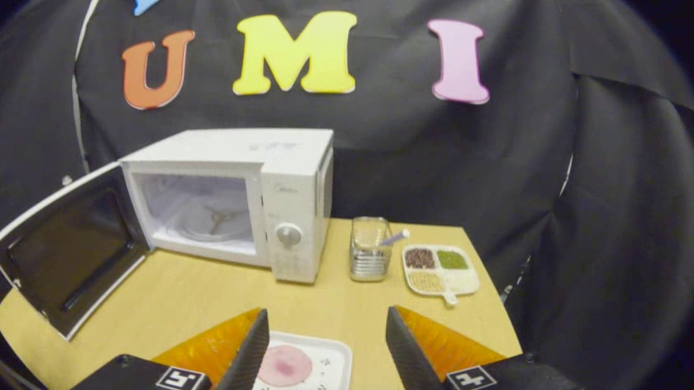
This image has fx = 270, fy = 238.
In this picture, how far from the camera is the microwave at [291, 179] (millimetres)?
360

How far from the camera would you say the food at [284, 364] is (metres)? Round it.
0.29

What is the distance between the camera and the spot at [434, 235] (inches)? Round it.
25

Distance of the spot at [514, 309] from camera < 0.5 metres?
No

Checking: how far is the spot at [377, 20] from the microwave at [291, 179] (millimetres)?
606

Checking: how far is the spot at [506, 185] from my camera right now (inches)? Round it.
29

